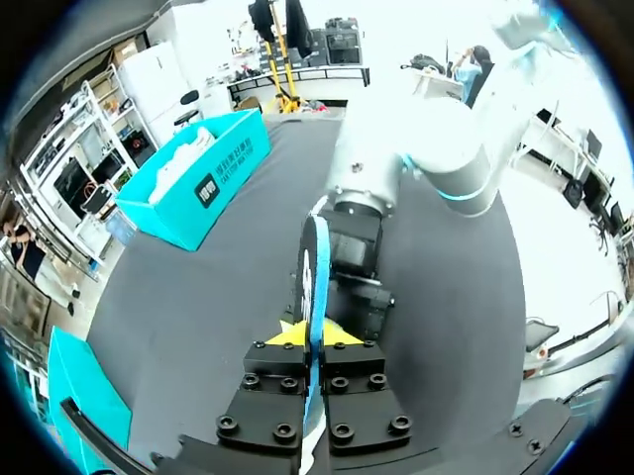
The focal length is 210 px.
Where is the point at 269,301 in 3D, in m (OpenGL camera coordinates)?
(-0.070, -0.090, -0.309)

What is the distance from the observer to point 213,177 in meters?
0.387

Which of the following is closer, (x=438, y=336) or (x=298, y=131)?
(x=438, y=336)

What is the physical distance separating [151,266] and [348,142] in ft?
1.582

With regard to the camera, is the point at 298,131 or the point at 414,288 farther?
the point at 298,131

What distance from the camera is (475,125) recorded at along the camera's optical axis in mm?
147

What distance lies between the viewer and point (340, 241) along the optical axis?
0.192 metres

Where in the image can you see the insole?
[315,268]

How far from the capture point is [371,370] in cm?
7.1

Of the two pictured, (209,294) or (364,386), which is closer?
(364,386)

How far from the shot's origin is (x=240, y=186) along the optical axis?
0.475 meters

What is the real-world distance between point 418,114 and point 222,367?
432 millimetres

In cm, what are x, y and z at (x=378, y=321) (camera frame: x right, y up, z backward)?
(7.2, -8.9, -21.7)

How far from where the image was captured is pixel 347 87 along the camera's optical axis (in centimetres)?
223.1

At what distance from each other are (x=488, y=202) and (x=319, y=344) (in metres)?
0.293

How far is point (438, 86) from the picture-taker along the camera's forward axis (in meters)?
1.482

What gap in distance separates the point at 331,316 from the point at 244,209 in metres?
0.311

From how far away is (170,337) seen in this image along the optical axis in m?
0.281
